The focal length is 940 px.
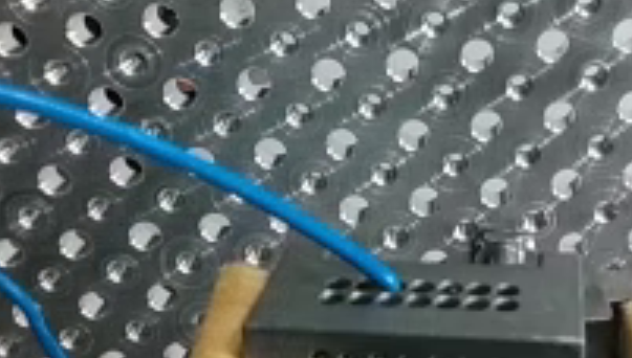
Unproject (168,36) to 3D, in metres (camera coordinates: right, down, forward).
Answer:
(-0.039, -0.038, 0.262)

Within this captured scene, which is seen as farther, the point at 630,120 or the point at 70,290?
the point at 70,290

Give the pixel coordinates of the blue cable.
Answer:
[108, 124]

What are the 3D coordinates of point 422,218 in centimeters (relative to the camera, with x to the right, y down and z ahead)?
(3.1, 1.1, 27.2)

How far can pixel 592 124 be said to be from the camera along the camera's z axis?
0.831 ft

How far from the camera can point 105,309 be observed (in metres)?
0.29

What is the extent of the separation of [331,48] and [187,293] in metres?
0.09

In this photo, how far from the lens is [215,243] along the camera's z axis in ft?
0.90

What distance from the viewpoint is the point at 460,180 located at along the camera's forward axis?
265 mm

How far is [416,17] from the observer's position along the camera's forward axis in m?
0.25

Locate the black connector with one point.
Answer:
(416, 337)

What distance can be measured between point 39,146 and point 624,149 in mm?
160

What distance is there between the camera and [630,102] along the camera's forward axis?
25.3 cm

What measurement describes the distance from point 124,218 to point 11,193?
3.1cm

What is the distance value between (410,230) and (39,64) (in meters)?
0.11

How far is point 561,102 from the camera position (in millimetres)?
254

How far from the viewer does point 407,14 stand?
25.0cm

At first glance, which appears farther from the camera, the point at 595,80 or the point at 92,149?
the point at 92,149
